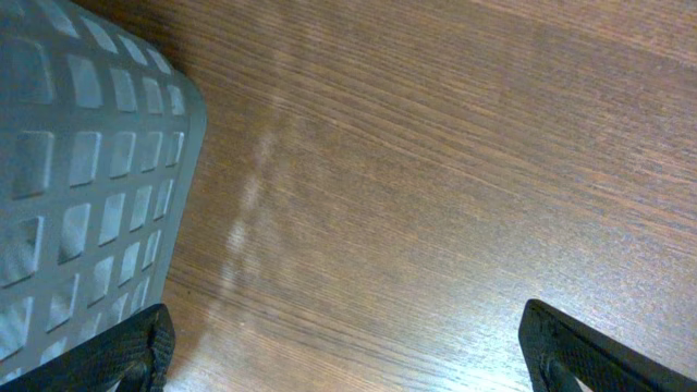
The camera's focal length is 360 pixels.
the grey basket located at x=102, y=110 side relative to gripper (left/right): Left.
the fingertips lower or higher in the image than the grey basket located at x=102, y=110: Lower.
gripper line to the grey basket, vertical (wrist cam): Up: 1.5 inches.
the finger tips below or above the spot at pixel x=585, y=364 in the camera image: Above.
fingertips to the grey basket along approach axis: 3.3 inches.
